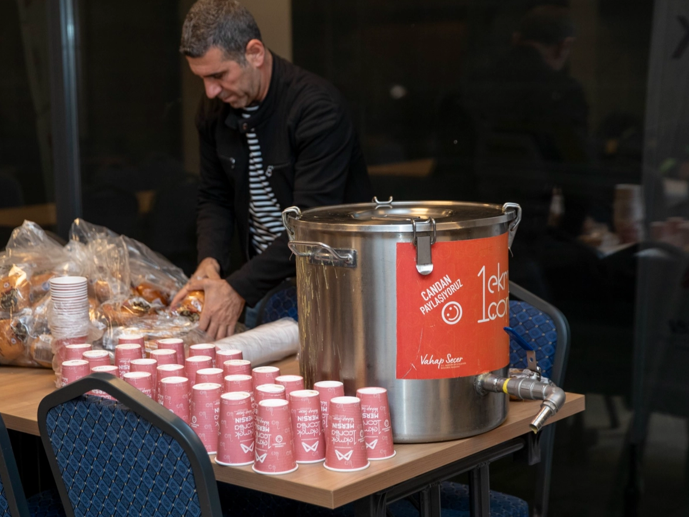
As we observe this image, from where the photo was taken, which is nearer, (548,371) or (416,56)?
(548,371)

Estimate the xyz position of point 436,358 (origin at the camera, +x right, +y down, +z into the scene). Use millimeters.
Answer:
(138, 150, 1483)

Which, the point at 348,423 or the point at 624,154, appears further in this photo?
the point at 624,154

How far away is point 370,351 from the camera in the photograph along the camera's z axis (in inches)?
58.8

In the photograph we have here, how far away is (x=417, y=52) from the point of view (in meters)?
2.94

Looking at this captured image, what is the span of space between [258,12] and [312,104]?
95cm

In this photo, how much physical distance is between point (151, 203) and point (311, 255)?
7.53ft

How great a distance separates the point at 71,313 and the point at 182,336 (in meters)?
0.23

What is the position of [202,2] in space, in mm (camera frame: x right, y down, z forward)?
(-352, -633, 2410)

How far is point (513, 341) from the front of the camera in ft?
6.76

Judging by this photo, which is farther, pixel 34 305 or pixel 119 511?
pixel 34 305

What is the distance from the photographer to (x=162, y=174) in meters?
3.66

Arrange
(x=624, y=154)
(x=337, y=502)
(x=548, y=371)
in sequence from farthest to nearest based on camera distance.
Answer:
(x=624, y=154), (x=548, y=371), (x=337, y=502)

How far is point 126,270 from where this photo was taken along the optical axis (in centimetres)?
228

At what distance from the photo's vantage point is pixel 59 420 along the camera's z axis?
1.44 m

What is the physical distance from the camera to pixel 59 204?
387cm

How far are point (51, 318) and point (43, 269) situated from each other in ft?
0.72

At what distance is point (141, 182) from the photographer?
372cm

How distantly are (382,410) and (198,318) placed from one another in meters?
0.84

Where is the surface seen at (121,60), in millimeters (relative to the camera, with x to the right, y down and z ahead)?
(-840, -747, 3656)

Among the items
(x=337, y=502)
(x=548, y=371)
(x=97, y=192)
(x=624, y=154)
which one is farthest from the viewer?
(x=97, y=192)

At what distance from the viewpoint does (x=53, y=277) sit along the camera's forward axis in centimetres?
210

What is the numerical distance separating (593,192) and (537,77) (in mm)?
357
